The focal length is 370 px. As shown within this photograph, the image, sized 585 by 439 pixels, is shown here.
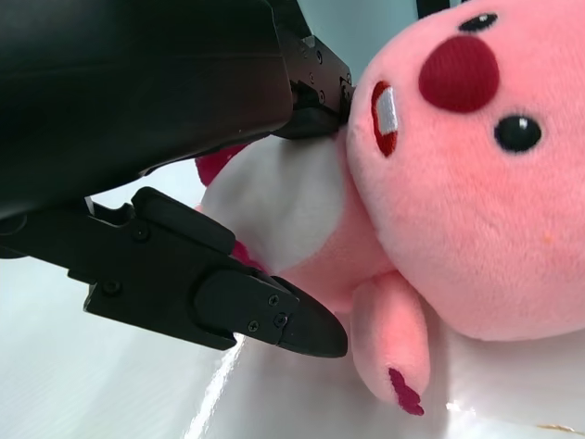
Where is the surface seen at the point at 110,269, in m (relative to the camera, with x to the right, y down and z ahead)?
(-0.040, 0.011, 0.080)

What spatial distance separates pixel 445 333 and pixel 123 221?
5.03 inches

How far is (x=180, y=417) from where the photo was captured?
170mm

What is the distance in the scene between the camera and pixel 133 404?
0.610 feet

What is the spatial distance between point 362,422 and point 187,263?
0.097 metres

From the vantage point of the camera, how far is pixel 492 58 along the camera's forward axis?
0.085 m

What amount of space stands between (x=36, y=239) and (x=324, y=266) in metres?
0.082

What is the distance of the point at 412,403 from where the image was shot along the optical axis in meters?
0.115

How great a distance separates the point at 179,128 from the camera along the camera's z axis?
0.068 meters

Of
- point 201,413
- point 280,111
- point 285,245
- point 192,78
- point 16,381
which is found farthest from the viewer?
point 16,381

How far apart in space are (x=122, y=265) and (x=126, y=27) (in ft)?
0.159

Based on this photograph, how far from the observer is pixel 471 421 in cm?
12.4

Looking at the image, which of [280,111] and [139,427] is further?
[139,427]

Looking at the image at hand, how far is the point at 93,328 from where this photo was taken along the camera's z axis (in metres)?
0.240

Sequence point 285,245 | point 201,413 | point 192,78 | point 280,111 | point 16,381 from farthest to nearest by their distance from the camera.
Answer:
point 16,381, point 201,413, point 285,245, point 280,111, point 192,78

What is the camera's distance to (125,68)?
5.9 cm

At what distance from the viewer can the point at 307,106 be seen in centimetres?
12.0

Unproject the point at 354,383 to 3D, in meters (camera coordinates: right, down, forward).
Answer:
(0.025, 0.067, 0.149)

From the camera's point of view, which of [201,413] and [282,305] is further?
[201,413]

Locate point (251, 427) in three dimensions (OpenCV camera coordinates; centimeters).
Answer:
(-1.7, 8.7, 15.3)

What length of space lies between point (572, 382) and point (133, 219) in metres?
0.145

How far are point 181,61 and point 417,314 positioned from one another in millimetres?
105

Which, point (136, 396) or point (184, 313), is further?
point (136, 396)
